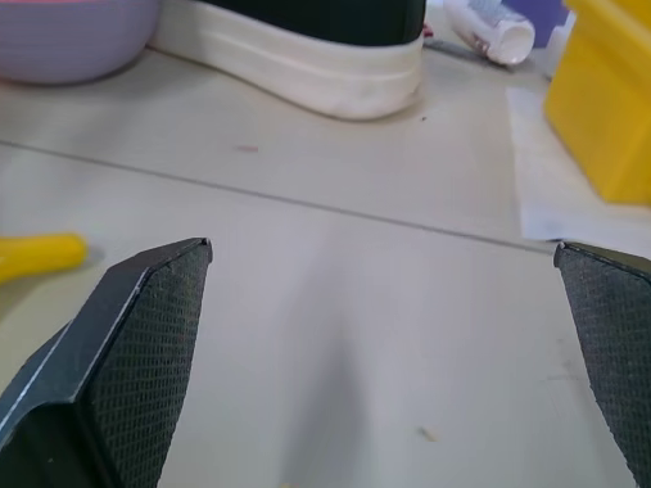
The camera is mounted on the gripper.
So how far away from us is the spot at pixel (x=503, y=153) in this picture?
Depth: 303 mm.

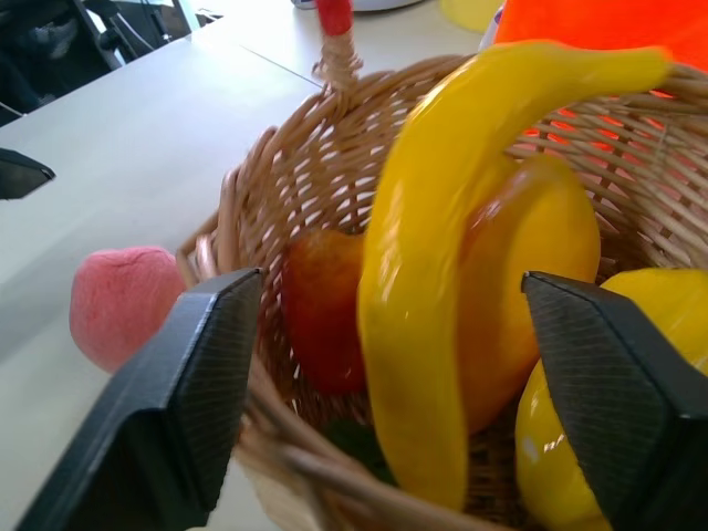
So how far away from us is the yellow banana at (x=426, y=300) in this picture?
Depth: 113 mm.

